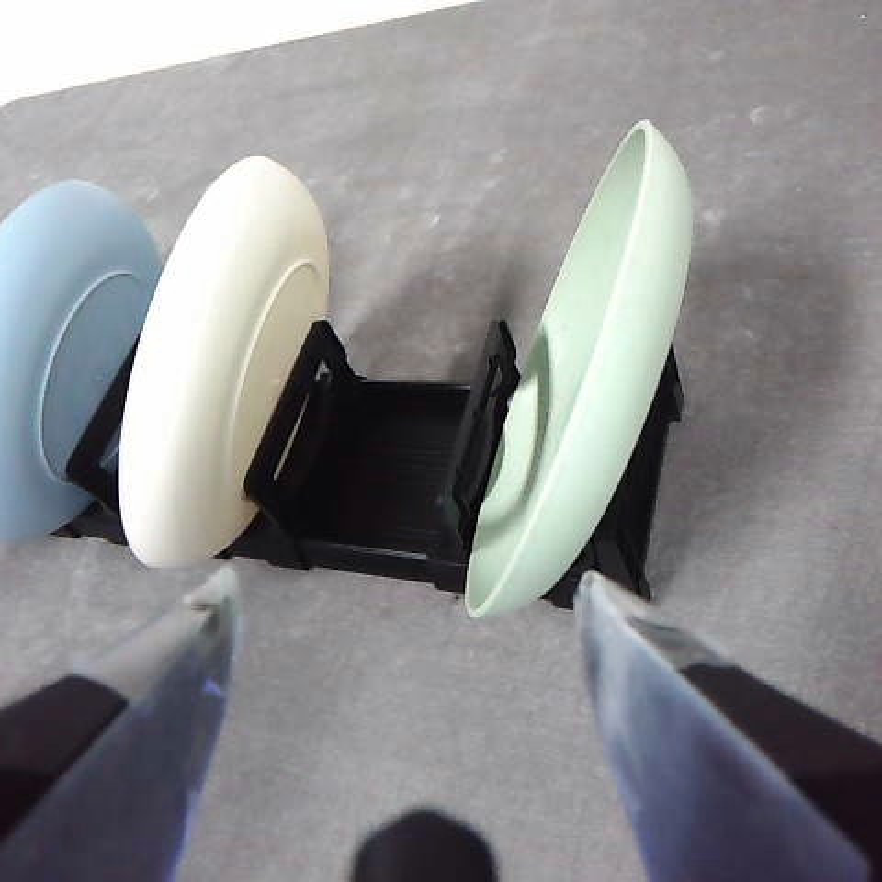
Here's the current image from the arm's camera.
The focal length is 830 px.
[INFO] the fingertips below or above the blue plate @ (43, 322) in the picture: below
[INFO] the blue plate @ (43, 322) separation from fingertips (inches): 13
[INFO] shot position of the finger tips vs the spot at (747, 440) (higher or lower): lower
